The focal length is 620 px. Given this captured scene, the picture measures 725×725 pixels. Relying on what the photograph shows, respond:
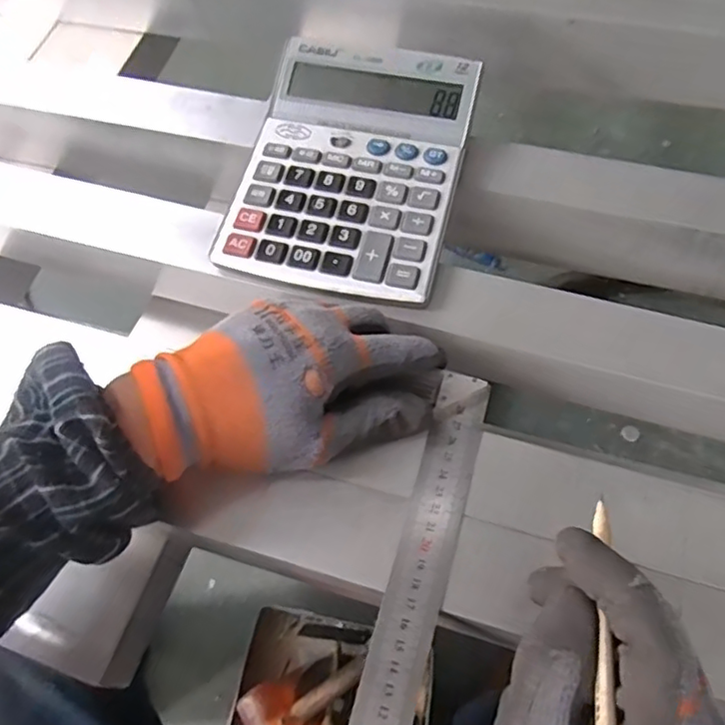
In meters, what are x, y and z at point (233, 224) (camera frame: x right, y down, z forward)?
(-0.086, -0.092, 0.416)

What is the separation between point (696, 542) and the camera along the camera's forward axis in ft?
1.07

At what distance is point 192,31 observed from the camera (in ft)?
2.14

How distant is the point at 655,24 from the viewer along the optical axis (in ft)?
1.83

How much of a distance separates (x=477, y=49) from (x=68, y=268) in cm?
42.2

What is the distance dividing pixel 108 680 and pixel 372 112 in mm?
413

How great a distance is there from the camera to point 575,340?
0.40m

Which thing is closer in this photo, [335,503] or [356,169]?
[335,503]

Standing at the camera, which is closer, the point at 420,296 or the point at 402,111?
the point at 420,296

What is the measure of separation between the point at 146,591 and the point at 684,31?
63.0 centimetres

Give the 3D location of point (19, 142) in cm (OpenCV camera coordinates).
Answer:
(-31.5, -20.2, 57.3)

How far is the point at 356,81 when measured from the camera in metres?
0.45

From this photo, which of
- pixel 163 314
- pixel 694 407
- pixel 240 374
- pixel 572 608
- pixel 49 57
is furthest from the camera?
pixel 49 57

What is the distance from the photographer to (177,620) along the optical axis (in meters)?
0.92

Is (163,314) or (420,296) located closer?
(420,296)

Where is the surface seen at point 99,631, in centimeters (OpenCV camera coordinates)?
(-16.0, 16.3, 37.9)

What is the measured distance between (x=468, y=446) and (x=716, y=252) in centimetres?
23.6

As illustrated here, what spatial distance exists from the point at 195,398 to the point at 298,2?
0.48 m

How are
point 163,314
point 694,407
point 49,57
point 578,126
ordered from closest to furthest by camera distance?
point 694,407
point 163,314
point 49,57
point 578,126

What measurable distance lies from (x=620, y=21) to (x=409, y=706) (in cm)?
57.7

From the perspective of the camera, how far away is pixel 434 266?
1.313ft

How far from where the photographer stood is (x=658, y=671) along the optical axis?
0.752ft

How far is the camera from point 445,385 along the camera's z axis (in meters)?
0.36
